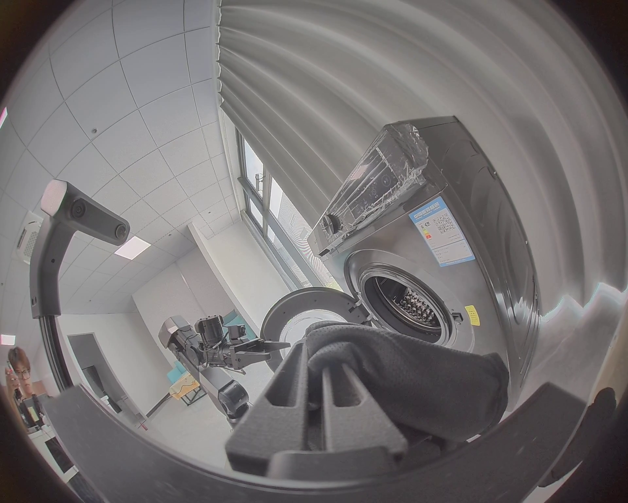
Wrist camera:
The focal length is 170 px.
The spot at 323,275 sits 2.85 metres from the camera.
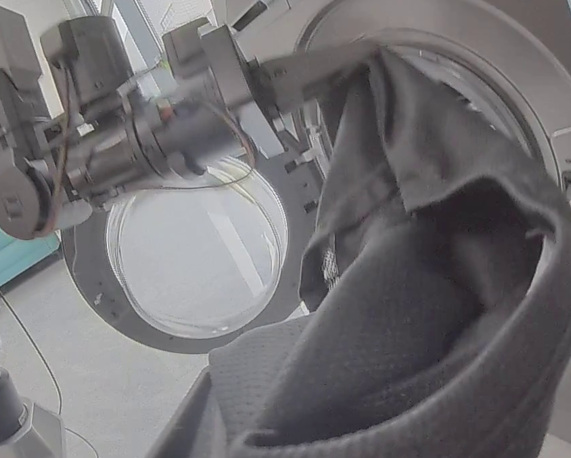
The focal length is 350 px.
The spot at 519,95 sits 0.26 metres from the camera.
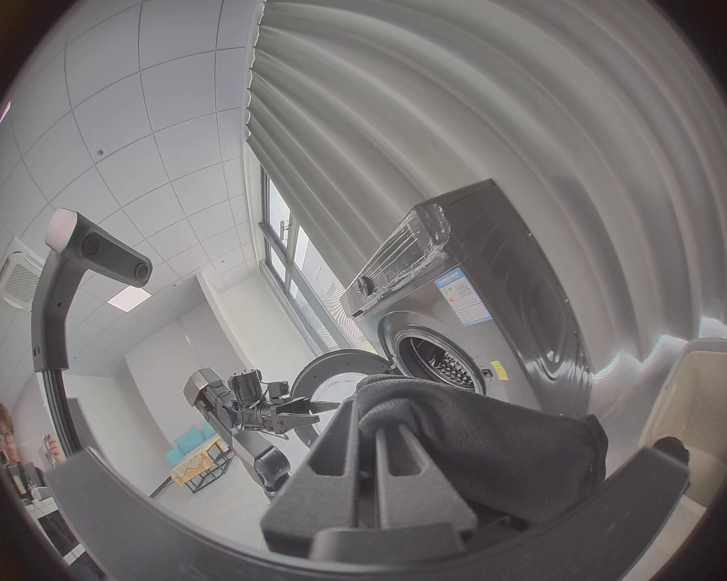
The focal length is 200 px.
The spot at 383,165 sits 0.86 metres from the camera.
